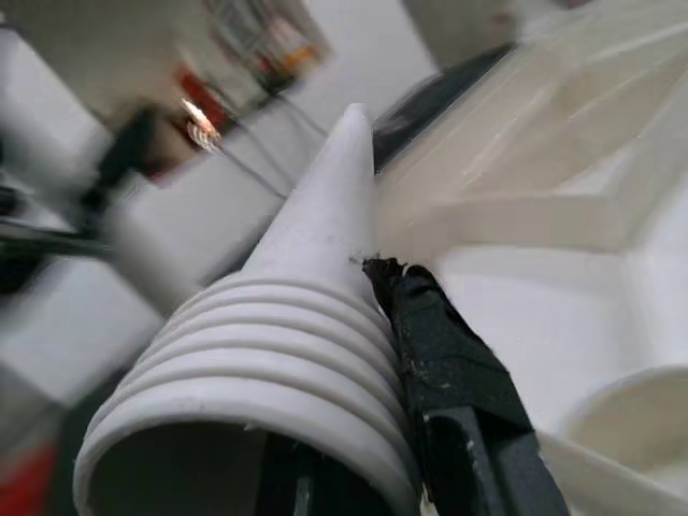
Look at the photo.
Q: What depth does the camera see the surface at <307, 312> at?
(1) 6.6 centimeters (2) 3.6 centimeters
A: 1
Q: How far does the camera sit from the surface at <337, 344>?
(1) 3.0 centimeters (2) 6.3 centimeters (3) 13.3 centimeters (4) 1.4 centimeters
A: 2
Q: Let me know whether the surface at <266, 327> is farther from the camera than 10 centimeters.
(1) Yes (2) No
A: 2
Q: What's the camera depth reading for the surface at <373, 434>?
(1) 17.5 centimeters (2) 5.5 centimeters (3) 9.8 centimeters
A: 2
